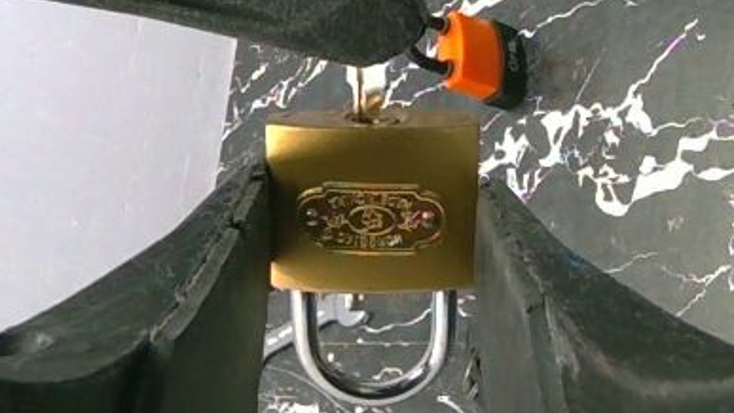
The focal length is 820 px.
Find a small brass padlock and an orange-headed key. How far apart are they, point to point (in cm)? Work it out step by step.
Small brass padlock: pixel (372, 196), depth: about 13.8 cm
Orange-headed key: pixel (473, 53), depth: about 41.7 cm
Difference in the image plane: about 5.8 cm
Depth difference = 41.7 - 13.8 = 27.9 cm
Straight-line distance = sqrt(difference in the image plane^2 + depth difference^2) = sqrt(5.8^2 + 27.9^2) = 28.5 cm
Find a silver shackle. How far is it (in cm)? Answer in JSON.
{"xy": [367, 357], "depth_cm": 48.9}
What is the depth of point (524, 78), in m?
0.431
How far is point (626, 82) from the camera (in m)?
0.370
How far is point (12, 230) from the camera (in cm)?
68.3
